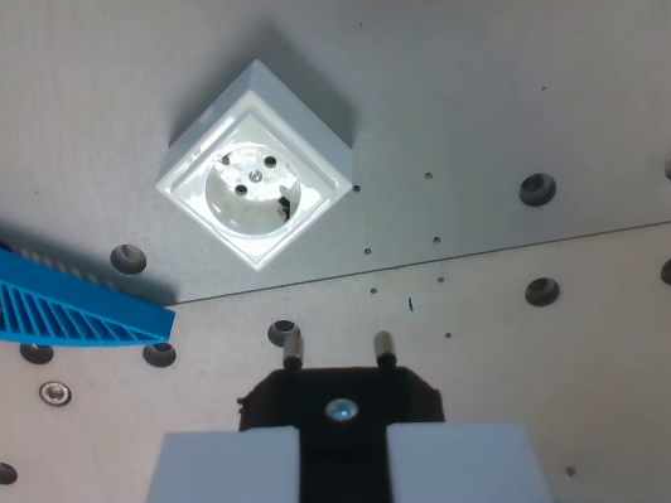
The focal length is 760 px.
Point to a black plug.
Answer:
(341, 406)

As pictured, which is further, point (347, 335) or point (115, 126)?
point (347, 335)

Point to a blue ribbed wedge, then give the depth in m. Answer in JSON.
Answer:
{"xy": [57, 298], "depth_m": 0.371}

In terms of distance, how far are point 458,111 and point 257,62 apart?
95mm

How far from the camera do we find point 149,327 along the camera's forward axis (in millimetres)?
383

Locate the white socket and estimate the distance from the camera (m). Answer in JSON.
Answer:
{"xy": [255, 172], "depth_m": 0.339}

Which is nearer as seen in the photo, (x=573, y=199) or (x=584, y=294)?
(x=573, y=199)

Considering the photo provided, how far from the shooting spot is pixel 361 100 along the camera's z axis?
0.36 metres

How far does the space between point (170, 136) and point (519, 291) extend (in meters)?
0.20

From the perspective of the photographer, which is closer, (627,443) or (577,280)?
(577,280)

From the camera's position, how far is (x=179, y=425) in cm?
45.0

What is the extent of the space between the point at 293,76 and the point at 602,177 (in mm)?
158

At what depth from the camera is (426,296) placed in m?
0.41

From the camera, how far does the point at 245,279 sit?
15.90 inches

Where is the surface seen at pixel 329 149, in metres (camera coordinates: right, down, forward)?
(-0.003, -0.044, 0.338)

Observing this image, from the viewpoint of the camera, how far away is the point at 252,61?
34.7cm

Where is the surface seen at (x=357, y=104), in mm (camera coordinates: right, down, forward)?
(10, -68, 360)

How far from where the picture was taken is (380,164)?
0.38 meters

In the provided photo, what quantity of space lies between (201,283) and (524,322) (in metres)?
0.17

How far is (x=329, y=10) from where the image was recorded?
339 millimetres

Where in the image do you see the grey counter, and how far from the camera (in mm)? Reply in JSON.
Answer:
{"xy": [524, 68], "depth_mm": 356}
